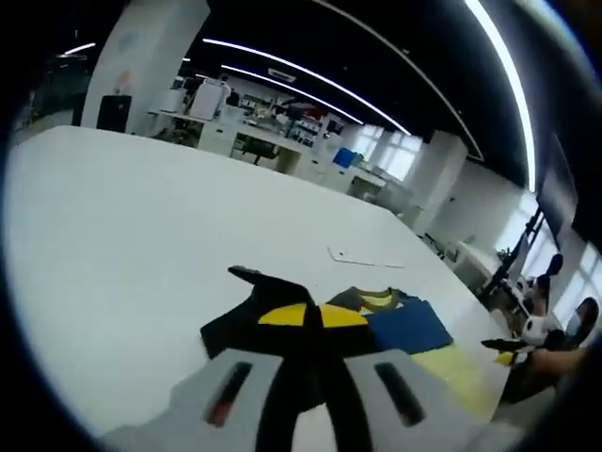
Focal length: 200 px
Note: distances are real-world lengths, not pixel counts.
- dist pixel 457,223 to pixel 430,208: 4 ft
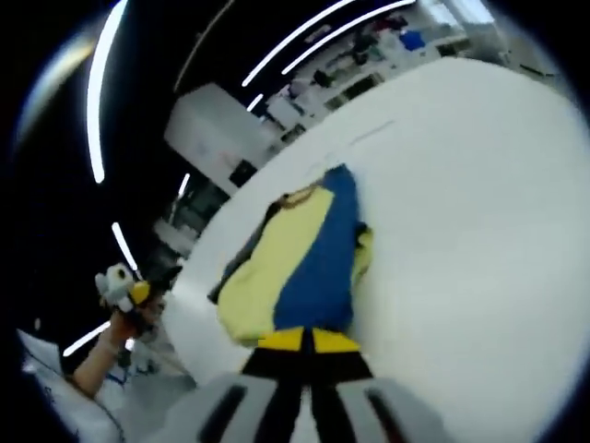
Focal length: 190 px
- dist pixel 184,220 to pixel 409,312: 20 ft
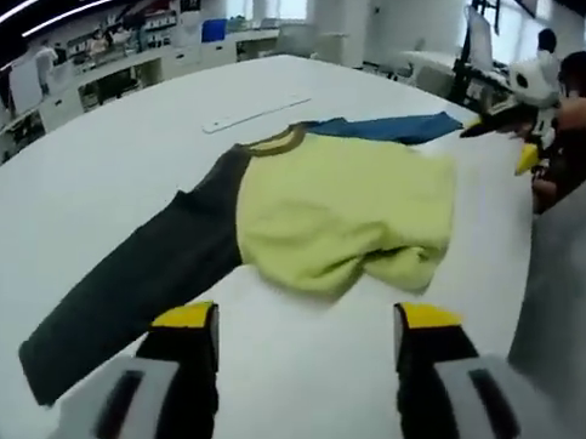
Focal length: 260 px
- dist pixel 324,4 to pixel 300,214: 16 ft
